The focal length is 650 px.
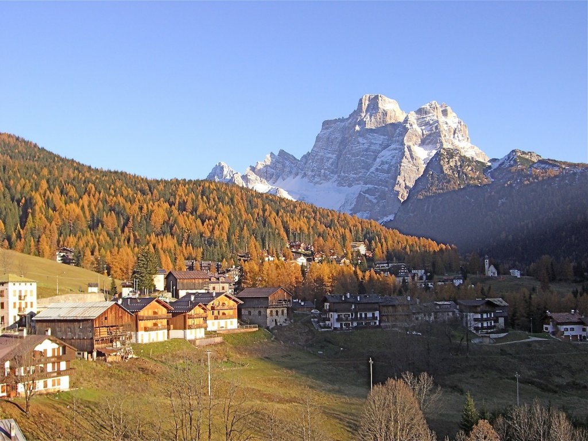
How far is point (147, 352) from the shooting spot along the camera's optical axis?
242 feet

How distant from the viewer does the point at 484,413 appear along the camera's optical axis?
5778 cm

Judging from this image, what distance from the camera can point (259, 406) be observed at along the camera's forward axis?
5838 cm

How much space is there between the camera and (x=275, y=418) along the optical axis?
53719 millimetres

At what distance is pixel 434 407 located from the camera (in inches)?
2692

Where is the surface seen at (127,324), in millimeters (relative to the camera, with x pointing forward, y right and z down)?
(75125, -19171, 11911)

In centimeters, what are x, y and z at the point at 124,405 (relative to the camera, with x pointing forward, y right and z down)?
(5181, -1345, 1468)

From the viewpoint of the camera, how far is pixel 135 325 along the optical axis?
77000 millimetres

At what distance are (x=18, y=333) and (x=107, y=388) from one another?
696 inches

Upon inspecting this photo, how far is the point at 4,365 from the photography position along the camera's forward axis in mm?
51938

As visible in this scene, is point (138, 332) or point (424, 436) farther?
point (138, 332)

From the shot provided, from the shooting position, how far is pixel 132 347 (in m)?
75.0

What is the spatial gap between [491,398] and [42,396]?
48413 mm

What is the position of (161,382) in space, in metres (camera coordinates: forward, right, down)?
(61.88, -12.53, 15.35)

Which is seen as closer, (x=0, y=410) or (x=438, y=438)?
(x=0, y=410)

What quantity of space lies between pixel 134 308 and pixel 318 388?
24793 mm

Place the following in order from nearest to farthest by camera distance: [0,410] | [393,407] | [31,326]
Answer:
[0,410] → [393,407] → [31,326]

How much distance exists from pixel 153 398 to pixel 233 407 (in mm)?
6978

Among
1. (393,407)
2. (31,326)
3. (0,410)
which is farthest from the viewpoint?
(31,326)

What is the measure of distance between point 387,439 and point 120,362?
1164 inches

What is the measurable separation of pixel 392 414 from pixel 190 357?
1127 inches

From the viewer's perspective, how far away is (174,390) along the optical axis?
191 feet
